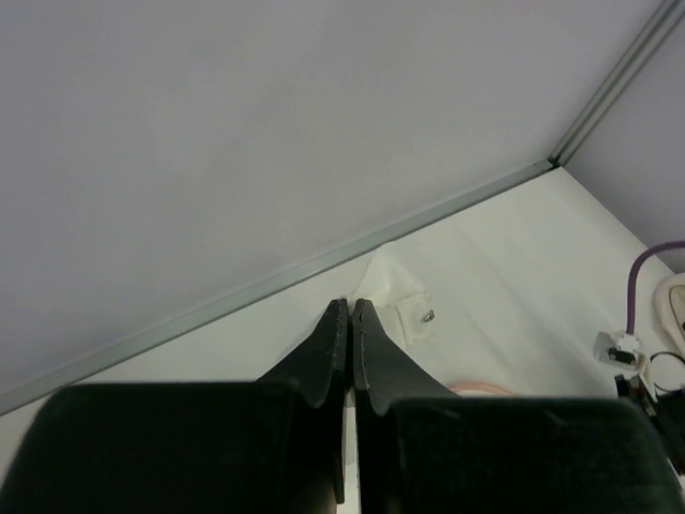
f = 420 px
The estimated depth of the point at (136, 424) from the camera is 3.2 cm.
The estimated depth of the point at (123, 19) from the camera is 24.5 cm.
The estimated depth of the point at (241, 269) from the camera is 53.2 cm.
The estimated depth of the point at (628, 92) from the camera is 70.4 cm.
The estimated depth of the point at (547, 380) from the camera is 56.8 cm.
